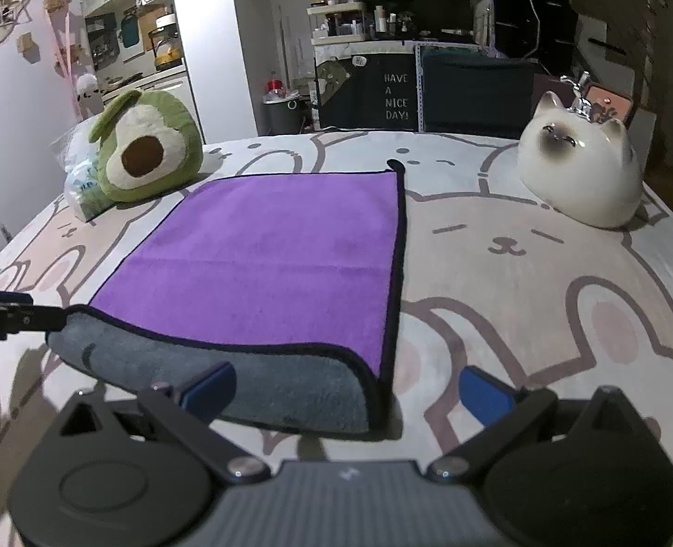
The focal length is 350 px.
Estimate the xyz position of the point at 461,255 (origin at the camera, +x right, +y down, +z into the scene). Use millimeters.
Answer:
(107, -16, 284)

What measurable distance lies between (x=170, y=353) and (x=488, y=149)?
49.4cm

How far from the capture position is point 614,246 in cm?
27.0

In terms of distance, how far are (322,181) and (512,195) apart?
22.8 cm

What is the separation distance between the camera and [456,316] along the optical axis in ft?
0.767

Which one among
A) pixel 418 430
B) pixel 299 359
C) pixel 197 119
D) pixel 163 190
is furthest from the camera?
pixel 197 119

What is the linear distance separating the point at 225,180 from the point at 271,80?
2.056 m

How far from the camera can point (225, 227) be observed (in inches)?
13.98

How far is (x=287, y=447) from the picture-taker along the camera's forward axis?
0.174 meters

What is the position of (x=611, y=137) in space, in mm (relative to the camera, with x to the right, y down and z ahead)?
(278, -143, 248)

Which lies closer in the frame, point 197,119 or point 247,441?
point 247,441

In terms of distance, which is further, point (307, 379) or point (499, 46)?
point (499, 46)

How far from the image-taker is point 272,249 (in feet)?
1.029

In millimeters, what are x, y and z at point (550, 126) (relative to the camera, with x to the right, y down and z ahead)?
(235, -167, 306)

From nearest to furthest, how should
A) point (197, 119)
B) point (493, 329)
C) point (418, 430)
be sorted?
point (418, 430) < point (493, 329) < point (197, 119)

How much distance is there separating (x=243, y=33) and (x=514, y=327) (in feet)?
7.309

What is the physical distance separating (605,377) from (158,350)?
1.015 feet

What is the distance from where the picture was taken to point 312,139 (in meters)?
0.557

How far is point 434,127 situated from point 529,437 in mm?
1169

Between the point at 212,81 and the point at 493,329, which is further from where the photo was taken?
the point at 212,81

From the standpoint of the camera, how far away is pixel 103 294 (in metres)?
0.292

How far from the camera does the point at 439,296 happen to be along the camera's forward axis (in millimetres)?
251

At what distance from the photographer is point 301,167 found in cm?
46.7
